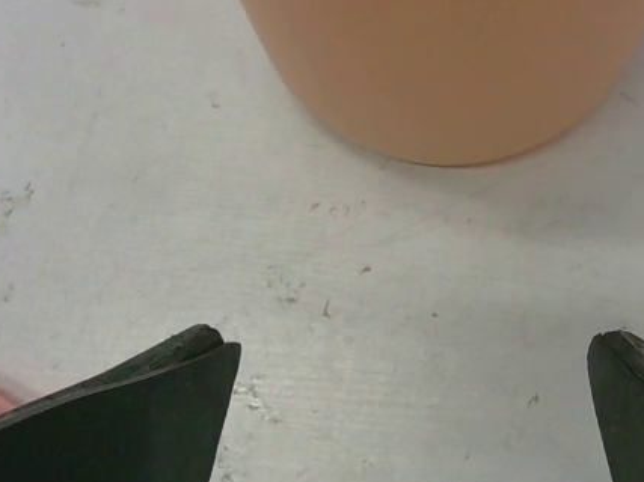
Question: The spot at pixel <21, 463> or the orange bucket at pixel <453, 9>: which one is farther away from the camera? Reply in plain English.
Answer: The orange bucket at pixel <453, 9> is further.

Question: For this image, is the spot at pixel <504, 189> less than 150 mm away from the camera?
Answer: No

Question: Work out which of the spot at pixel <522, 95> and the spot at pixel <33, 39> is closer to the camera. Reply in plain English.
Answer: The spot at pixel <522, 95> is nearer the lens.

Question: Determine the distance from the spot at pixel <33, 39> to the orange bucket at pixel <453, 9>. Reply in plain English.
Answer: That's roughly 297 mm.

